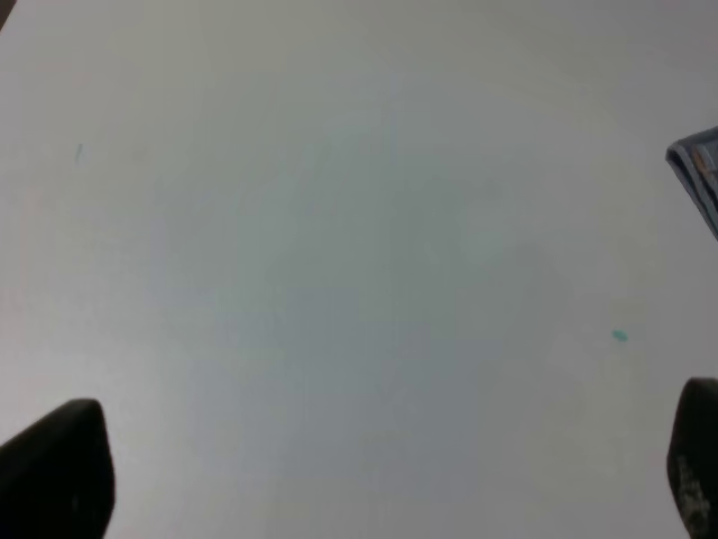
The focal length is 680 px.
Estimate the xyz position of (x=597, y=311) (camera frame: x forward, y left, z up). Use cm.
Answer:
(33.6, -11.8, -2.2)

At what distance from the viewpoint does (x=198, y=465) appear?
0.272m

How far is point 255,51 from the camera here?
0.389m

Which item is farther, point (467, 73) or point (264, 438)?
point (467, 73)

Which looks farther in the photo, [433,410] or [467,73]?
[467,73]

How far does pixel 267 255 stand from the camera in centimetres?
32.5

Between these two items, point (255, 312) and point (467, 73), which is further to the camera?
point (467, 73)

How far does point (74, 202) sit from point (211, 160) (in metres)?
0.068

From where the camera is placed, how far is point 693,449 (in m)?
0.100

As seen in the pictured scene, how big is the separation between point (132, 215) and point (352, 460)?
6.04 inches

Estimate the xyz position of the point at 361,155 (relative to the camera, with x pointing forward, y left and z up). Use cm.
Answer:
(36.3, -0.3, 5.9)

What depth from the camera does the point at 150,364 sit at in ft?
0.952

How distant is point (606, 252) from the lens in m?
0.355

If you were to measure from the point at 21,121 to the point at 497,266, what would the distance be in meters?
0.247

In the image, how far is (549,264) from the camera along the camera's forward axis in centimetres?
34.6

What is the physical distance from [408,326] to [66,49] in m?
0.236

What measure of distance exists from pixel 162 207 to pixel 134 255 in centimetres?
2.9

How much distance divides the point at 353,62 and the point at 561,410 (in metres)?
0.223

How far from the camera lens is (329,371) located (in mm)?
300

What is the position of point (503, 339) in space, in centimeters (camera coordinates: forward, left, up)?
(32.1, -6.9, -3.4)

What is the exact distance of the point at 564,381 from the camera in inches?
12.40
